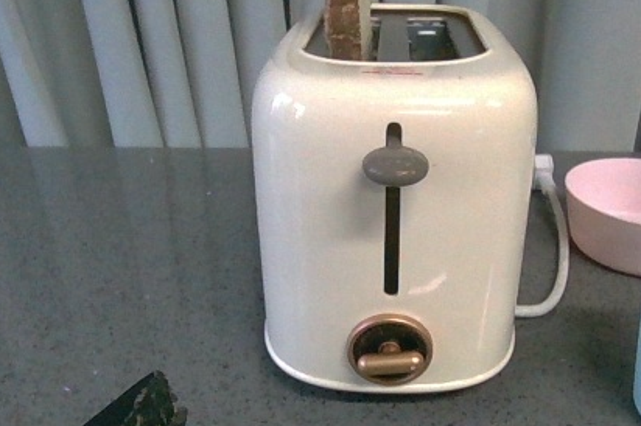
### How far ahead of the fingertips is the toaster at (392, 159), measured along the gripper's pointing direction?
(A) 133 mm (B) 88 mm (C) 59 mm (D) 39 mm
A

